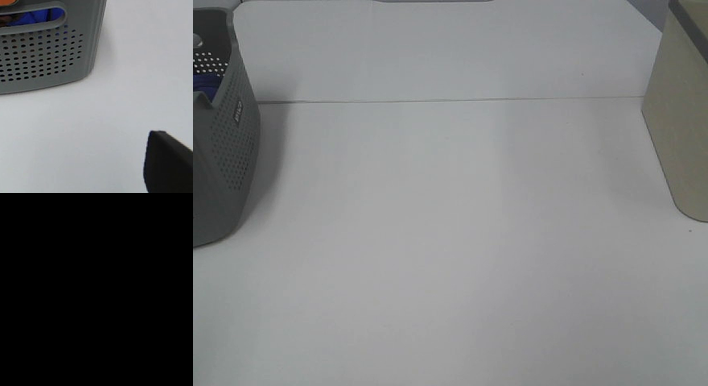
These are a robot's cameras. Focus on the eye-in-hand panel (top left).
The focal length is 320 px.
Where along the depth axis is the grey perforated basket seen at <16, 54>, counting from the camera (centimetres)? 36.9 centimetres
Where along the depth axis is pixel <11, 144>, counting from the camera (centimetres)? 39.5 centimetres
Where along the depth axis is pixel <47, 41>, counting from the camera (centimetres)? 36.6 centimetres
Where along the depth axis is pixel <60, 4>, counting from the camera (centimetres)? 32.3 centimetres
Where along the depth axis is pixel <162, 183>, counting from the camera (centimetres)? 11.2 centimetres
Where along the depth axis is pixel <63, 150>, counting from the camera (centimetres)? 39.8 centimetres
